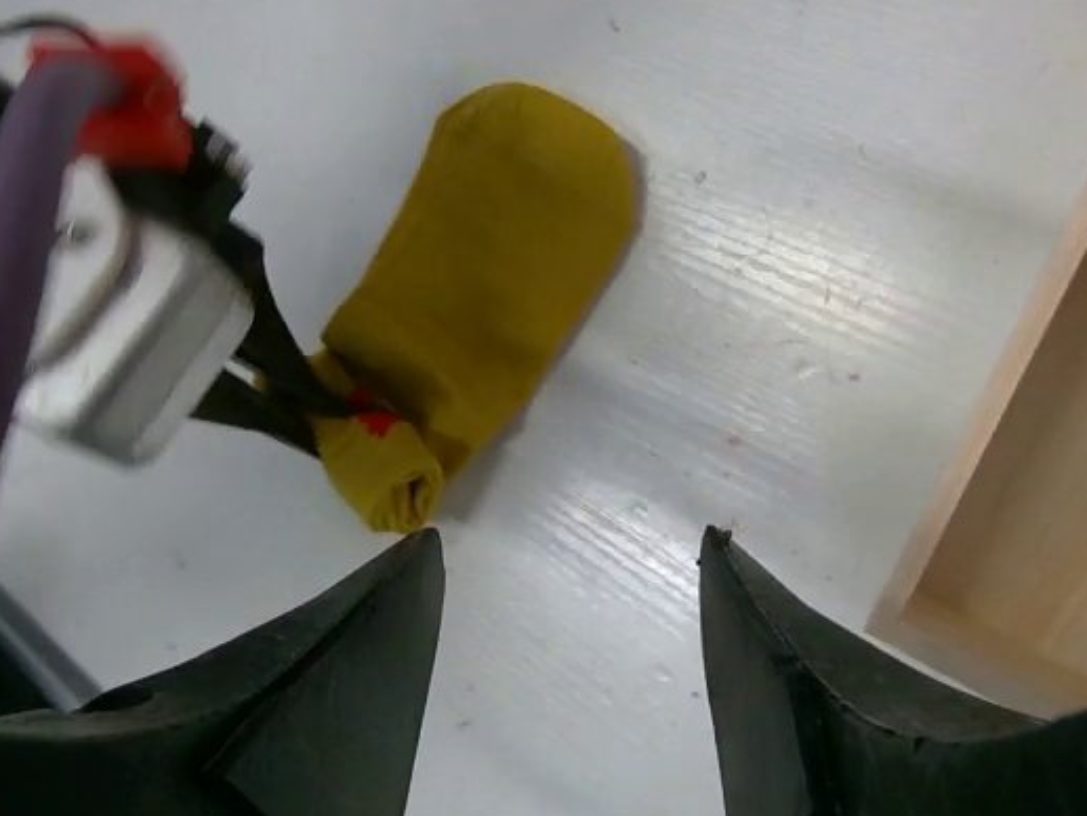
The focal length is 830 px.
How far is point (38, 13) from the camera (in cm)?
42.6
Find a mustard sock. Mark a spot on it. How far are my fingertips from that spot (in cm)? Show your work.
Where the fingertips would meet: at (567, 555), depth ≈ 14.9 cm
Mustard sock: at (511, 230), depth ≈ 28.6 cm
Forward = object depth − fingertip depth = 28.6 − 14.9 = 13.7 cm
Right of the fingertips ≈ -2.4 cm
Down from the fingertips ≈ -9.5 cm
Straight-line distance = √(forward² + right² + down²) = √(13.7² + (-2.4)² + (-9.5)²) = 16.8 cm
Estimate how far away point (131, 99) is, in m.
0.129
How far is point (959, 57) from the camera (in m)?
0.233
